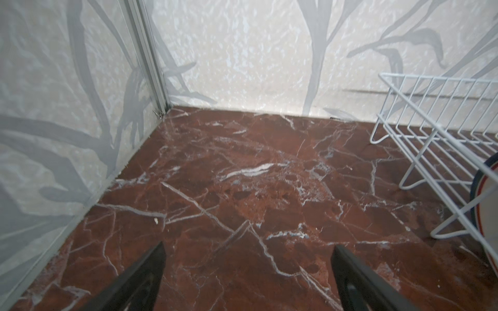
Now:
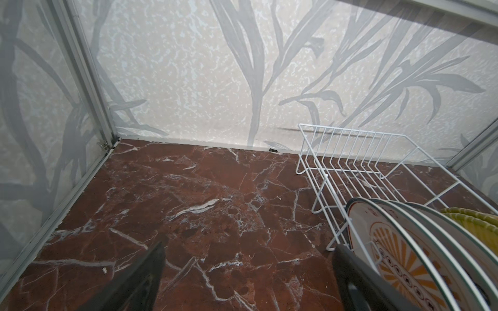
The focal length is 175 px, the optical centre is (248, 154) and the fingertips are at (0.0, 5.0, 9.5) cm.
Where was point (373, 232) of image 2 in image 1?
out of view
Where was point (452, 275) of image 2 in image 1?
out of view
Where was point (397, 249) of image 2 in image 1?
out of view
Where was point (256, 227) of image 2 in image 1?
[322, 197]
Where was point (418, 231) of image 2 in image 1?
out of view
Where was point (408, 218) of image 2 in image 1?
out of view
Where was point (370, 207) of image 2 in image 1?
out of view
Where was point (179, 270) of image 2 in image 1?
[232, 232]
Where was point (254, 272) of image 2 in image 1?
[324, 249]
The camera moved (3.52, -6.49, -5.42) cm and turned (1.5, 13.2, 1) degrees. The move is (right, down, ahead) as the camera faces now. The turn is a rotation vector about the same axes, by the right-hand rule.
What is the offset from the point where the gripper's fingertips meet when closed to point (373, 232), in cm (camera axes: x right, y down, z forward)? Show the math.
In image 1: out of view, so can't triangulate
Depth ≈ 24.1 cm
Right of the camera ≈ 17.3 cm
Down from the camera ≈ 10.0 cm
From the fingertips = (right, down, depth) - fingertips = (17.3, 10.0, 24.1) - (0.0, 5.0, 9.5) = (17.3, 5.0, 14.6) cm
Would the fingertips close on that exact spot? no
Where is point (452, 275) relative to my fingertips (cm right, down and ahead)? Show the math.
In image 1: out of view, so can't triangulate
Depth ≈ 14.8 cm
Right of the camera ≈ 17.3 cm
Down from the camera ≈ 9.6 cm
From the fingertips = (right, down, depth) - fingertips = (17.3, 9.6, 14.8) - (0.0, 5.0, 9.5) = (17.3, 4.6, 5.3) cm
Would the fingertips close on that exact spot? no
